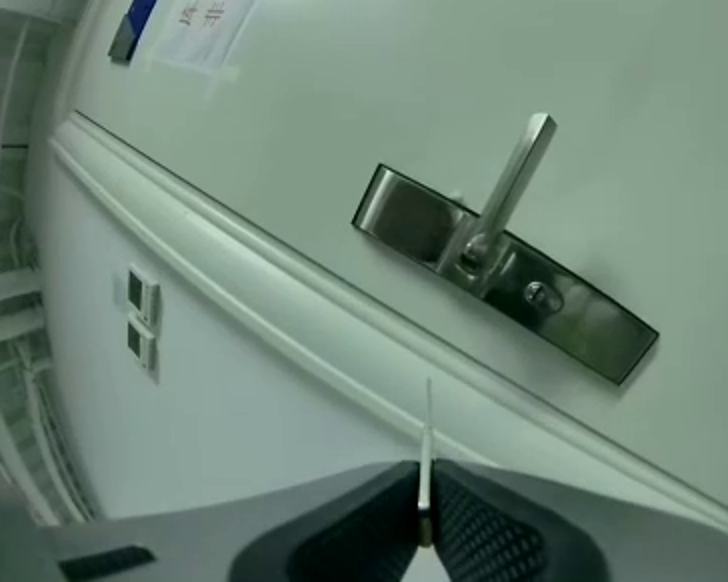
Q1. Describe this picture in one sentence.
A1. A gripper holds a thin metal object in front of a pale door with a metal lever handle and lock plate, seen at a tilt.

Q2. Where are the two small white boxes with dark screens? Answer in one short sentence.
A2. They are on the wall next to the door frame.

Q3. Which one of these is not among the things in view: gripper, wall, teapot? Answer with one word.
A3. Teapot

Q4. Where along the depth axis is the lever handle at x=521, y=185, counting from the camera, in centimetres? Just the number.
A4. 19.3

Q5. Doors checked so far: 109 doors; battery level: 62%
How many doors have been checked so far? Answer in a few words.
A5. 109 doors

